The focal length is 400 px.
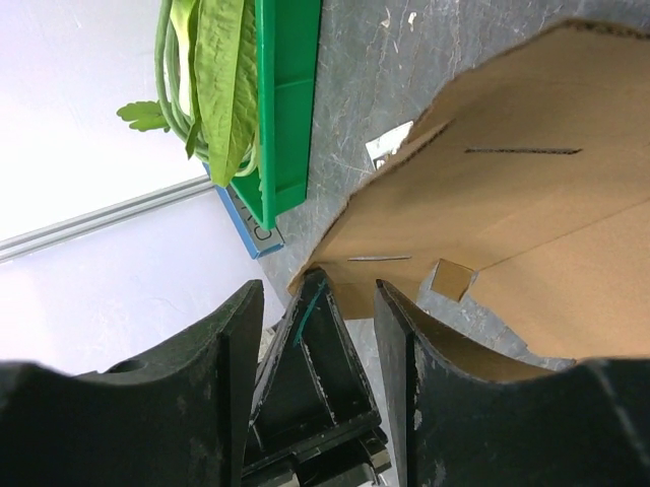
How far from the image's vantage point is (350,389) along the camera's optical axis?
0.695ft

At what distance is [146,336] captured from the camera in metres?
0.761

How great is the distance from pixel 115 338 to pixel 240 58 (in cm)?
63.3

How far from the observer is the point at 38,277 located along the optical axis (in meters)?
0.763

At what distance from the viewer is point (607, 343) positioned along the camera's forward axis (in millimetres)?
214

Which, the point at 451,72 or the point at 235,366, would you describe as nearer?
the point at 235,366

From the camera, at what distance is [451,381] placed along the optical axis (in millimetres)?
64

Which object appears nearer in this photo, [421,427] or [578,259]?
[421,427]

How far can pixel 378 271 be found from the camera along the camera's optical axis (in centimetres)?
23.8

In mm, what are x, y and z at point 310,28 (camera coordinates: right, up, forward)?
(-11, 178, 325)

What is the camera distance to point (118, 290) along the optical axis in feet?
2.586

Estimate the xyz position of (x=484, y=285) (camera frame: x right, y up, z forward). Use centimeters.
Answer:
(10.7, -2.7, 26.1)

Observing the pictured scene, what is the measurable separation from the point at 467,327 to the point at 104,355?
2.222ft

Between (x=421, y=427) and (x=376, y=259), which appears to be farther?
(x=376, y=259)

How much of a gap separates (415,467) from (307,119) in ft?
1.166

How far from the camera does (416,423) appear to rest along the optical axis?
88mm

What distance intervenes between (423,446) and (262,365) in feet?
0.510
